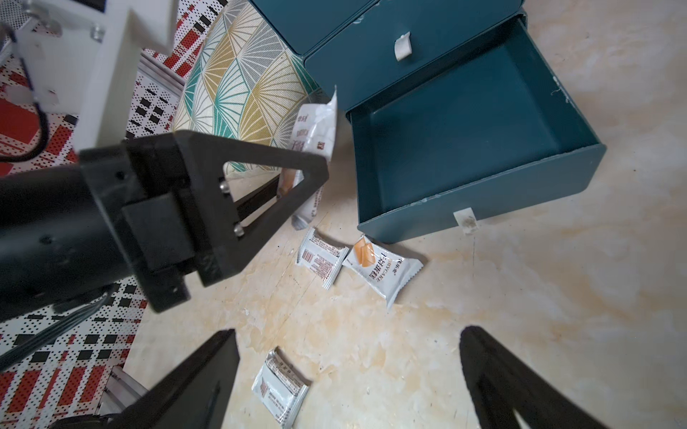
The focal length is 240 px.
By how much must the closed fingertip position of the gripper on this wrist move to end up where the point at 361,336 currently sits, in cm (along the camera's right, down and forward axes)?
(1.7, 7.8, 16.7)

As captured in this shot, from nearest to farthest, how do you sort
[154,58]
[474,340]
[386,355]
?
1. [474,340]
2. [386,355]
3. [154,58]

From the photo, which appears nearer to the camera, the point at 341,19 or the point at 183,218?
the point at 183,218

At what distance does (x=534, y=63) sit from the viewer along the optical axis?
0.213 meters

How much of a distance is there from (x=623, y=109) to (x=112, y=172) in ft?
1.143

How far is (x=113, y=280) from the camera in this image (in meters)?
0.114

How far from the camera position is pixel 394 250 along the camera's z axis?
27.8cm

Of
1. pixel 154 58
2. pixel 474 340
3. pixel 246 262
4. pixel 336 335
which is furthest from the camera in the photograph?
pixel 154 58

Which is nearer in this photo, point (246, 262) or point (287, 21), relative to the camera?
point (246, 262)

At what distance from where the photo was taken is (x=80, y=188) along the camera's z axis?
3.90 inches

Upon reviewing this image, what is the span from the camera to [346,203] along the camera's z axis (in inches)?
13.43

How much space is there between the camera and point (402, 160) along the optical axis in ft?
1.017

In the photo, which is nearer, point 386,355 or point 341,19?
point 341,19

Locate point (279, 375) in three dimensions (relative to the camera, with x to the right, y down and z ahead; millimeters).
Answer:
(-78, 181, 284)

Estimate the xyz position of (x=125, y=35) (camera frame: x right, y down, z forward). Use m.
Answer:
(-0.090, -0.067, 0.098)

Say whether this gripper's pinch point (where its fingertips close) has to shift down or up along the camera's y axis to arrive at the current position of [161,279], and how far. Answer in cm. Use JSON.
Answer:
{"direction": "up", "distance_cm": 2.4}

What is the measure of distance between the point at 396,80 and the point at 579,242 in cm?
21.4

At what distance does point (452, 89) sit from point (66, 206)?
350 mm

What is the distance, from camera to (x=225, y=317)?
0.402 metres

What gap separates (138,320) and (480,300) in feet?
2.664

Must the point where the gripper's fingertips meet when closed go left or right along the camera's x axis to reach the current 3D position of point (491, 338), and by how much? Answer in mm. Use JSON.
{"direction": "right", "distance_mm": 51}

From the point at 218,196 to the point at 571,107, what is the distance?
9.40 inches

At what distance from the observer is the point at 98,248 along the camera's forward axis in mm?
102

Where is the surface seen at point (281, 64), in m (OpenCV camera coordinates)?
(-0.087, -0.186, 0.326)

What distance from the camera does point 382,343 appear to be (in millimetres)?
248

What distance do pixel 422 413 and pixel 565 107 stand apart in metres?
0.259

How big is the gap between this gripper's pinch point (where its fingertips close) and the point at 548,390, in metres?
0.062
